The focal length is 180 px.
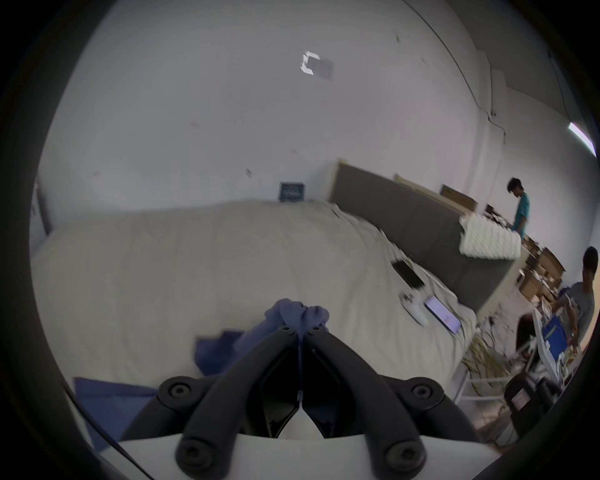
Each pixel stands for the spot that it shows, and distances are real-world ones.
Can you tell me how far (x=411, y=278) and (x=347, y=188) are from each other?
2.179ft

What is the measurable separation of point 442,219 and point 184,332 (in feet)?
2.893

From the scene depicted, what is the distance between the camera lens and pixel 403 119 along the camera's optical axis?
122.4 cm

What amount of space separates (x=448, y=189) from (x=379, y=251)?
7.737 feet

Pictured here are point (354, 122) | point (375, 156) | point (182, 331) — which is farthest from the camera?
point (375, 156)

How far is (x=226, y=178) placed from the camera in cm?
93.3

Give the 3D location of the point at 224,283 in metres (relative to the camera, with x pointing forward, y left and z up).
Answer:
(0.427, 0.199, -0.112)

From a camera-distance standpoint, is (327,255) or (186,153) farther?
(186,153)

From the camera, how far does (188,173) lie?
0.810m

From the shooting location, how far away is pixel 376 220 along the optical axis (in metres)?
0.854

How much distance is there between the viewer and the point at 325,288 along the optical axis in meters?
0.482

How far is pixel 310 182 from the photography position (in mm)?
1210

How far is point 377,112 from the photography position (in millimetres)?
1095

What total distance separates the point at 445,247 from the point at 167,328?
0.896 metres

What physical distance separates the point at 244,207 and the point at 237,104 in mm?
584

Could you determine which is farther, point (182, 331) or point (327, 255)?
point (327, 255)

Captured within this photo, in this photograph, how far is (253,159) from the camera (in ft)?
3.121

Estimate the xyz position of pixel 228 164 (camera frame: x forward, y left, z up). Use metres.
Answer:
(0.896, 0.412, 0.433)

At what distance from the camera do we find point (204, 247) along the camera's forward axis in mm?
527

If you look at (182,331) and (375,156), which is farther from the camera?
(375,156)

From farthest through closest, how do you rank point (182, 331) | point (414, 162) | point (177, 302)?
1. point (414, 162)
2. point (177, 302)
3. point (182, 331)

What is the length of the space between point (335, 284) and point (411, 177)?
192.8cm

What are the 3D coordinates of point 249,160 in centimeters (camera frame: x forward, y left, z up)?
(94.2, 29.9, 46.8)
